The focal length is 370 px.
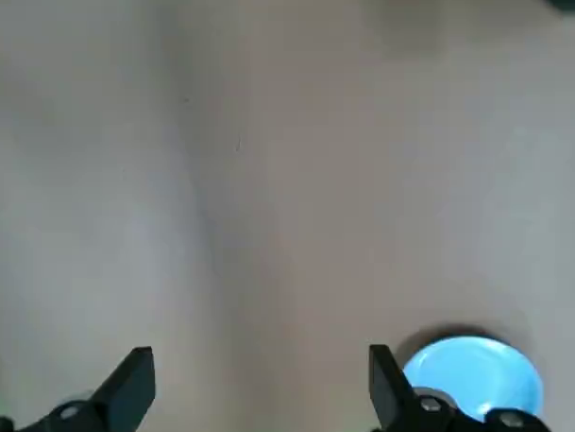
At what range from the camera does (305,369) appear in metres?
0.608

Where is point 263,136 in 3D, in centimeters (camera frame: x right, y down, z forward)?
(-3.4, -11.4, 52.5)

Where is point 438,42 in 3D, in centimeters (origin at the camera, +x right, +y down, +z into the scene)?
(19.0, -21.9, 46.0)

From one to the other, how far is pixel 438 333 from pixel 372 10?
46.3 centimetres

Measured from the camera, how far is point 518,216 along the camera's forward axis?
0.494m

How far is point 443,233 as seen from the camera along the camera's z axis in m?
0.516

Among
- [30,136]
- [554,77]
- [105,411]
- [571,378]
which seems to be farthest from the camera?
[30,136]

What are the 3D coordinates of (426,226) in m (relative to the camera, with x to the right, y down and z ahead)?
(0.196, 0.015, 0.518)

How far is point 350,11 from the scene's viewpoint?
0.468 metres

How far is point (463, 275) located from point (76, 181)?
24.45 inches

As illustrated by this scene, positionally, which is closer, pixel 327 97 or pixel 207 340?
pixel 327 97

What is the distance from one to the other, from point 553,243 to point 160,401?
703 millimetres

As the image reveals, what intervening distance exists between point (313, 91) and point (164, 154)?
24.3cm

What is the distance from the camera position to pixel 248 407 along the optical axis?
64.8 cm

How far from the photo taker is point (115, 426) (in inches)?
4.19

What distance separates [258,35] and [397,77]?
0.636ft

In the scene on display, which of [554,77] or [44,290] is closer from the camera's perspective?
[554,77]

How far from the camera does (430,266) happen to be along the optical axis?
0.531 m

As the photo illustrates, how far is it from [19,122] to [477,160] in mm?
699

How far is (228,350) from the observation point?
62.5 centimetres

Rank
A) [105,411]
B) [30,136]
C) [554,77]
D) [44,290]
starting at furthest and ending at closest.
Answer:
[44,290]
[30,136]
[554,77]
[105,411]

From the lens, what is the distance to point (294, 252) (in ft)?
1.840
